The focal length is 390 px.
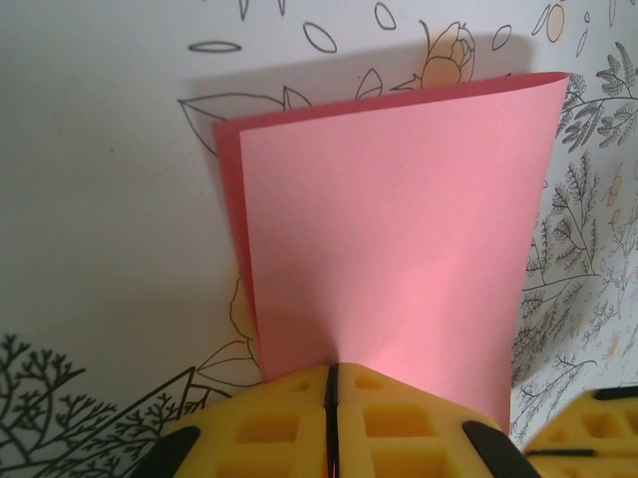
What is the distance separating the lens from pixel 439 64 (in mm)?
85

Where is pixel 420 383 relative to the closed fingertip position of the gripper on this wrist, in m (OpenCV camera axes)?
(0.028, 0.010, 0.024)

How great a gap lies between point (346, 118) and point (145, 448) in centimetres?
7.0

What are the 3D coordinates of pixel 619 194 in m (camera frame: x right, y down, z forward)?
(0.137, -0.021, 0.177)

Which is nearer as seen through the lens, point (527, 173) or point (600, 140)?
point (527, 173)

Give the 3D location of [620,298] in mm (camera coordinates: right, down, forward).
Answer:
(180, 35, 232)

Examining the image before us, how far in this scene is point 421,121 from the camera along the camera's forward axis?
0.270ft

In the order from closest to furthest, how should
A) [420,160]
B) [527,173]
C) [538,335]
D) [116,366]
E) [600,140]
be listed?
[116,366], [420,160], [527,173], [600,140], [538,335]

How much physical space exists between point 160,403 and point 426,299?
0.069 metres

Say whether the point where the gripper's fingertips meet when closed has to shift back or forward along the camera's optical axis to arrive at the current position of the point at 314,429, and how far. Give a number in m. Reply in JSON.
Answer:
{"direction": "back", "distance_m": 0.032}

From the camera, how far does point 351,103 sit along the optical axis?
0.241 ft

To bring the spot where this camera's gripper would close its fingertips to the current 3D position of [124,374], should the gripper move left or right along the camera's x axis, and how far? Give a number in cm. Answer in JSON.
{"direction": "left", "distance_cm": 3.4}

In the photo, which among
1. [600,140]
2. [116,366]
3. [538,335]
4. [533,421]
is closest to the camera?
[116,366]

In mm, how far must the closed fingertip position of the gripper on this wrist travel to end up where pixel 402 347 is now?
24

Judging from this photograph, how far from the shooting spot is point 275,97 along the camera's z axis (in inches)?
2.54

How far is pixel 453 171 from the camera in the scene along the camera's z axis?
9.5 centimetres

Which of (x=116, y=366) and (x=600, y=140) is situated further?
(x=600, y=140)

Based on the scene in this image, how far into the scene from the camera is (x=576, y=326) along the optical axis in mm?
196

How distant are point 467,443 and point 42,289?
2.53 inches

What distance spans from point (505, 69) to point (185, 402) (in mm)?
108

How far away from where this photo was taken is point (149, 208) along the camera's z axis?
5.8cm

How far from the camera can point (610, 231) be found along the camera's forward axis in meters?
0.185

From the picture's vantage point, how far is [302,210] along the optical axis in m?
0.073

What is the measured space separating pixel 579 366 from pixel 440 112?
0.211 m

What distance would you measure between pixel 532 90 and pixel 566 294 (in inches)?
4.38

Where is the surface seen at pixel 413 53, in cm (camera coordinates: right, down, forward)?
(1.9, -3.8, 7.9)

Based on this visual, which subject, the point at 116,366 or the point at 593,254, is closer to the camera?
the point at 116,366
